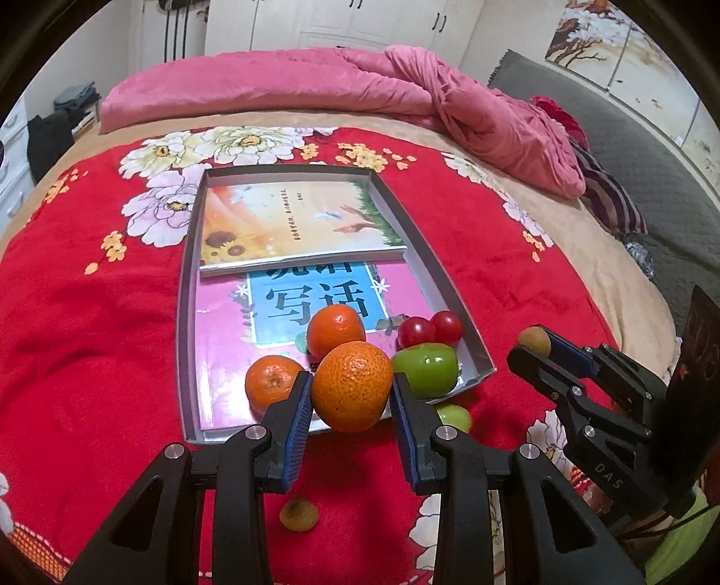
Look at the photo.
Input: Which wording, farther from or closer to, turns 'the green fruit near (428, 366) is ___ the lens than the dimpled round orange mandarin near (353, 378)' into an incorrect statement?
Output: Closer to
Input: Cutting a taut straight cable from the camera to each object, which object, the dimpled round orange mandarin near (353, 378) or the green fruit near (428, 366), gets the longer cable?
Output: The green fruit
